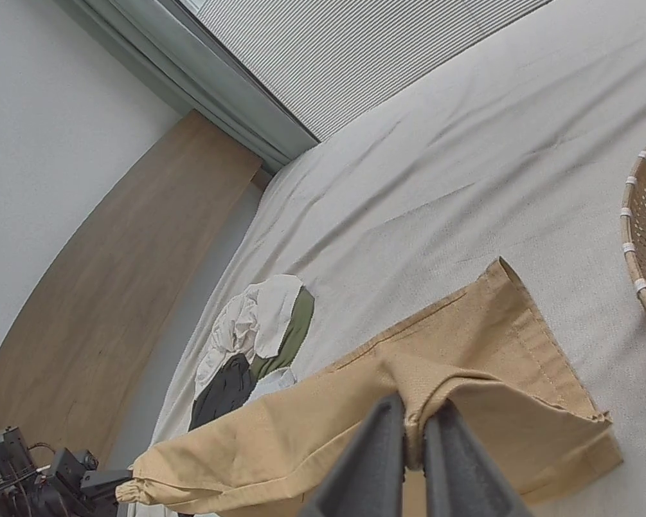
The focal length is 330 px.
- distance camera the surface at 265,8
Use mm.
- 1076 millimetres
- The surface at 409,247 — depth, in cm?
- 50.0 centimetres
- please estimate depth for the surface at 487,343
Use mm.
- 300 millimetres
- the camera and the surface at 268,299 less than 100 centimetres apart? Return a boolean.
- True
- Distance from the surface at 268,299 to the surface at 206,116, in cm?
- 103.8 centimetres
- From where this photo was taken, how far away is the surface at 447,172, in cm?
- 53.2 centimetres
